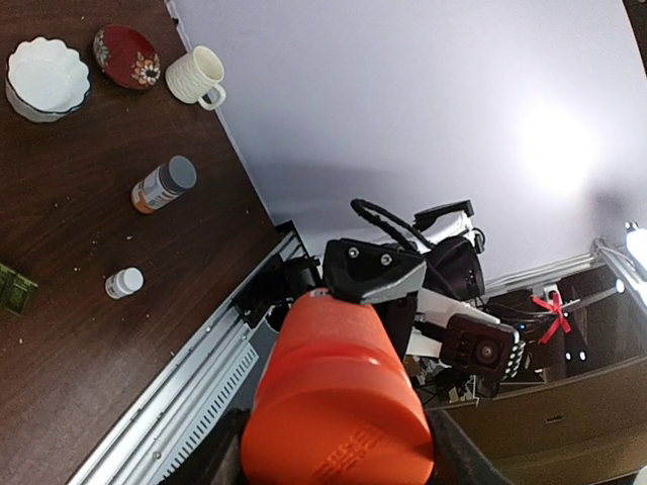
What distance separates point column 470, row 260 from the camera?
288mm
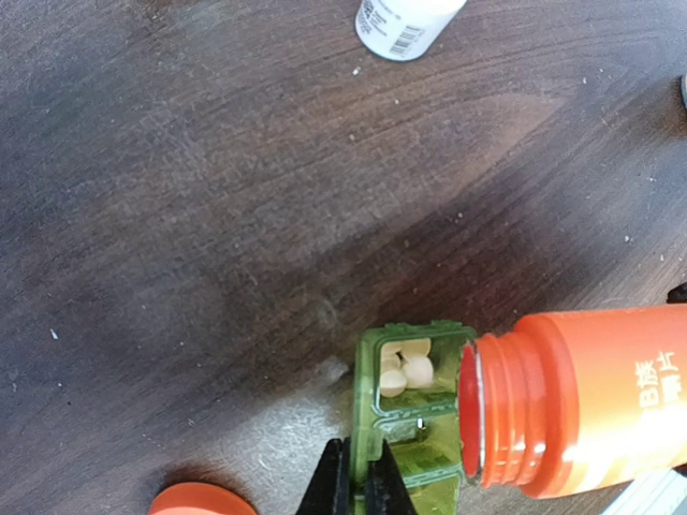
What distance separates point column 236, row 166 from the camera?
122mm
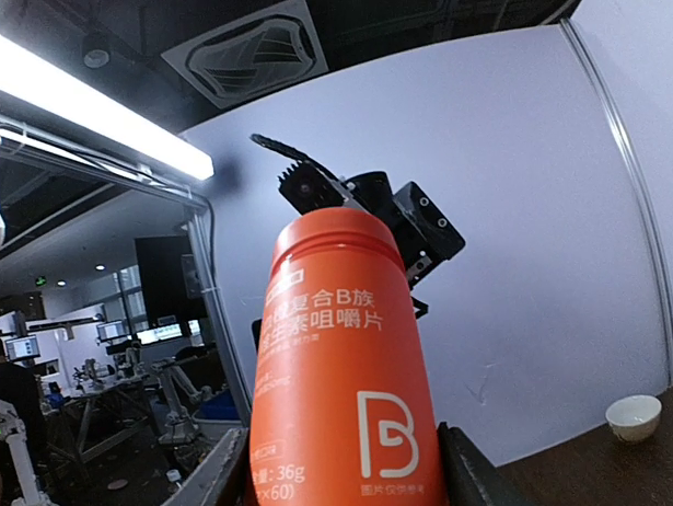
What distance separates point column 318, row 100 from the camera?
784mm
